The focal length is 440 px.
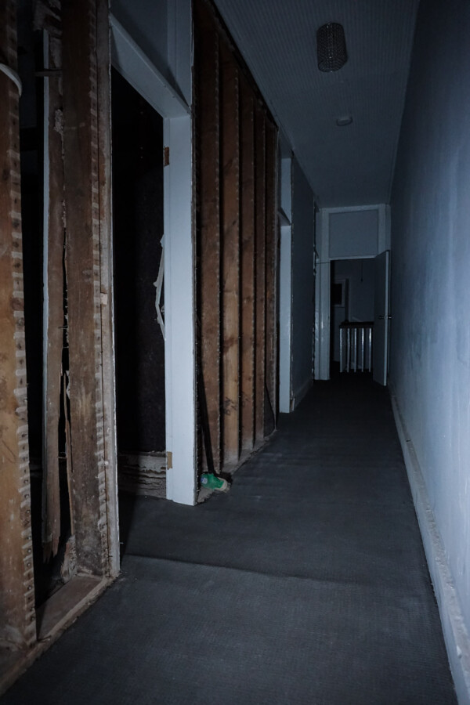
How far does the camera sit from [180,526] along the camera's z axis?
1.93 metres

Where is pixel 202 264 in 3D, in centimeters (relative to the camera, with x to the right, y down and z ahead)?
(-19, -51, 250)

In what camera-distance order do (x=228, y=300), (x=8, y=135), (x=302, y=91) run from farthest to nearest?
1. (x=302, y=91)
2. (x=228, y=300)
3. (x=8, y=135)

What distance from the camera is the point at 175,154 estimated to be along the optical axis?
2102mm

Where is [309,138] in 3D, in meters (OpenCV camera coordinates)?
(0.75, -2.14, 4.37)

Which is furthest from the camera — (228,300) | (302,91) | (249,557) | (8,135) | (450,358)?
(302,91)

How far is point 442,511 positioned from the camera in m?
1.46

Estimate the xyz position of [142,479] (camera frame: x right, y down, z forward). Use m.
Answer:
(-0.53, 0.72, 2.47)

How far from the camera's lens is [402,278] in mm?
3668

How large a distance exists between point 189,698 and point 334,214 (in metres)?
6.87

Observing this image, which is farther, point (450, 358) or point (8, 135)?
point (450, 358)

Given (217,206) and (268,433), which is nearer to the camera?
(217,206)

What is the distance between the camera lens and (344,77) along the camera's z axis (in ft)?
10.6

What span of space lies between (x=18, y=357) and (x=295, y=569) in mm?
1185

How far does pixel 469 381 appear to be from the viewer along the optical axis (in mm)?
1043

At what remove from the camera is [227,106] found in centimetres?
271

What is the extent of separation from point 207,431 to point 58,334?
1.29 metres

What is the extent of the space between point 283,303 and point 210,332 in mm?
2007

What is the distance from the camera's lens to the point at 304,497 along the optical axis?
2.27 m

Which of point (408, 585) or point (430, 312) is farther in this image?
point (430, 312)

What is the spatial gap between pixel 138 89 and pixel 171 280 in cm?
83

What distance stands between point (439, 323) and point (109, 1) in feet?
4.93

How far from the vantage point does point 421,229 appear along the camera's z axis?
84.9 inches
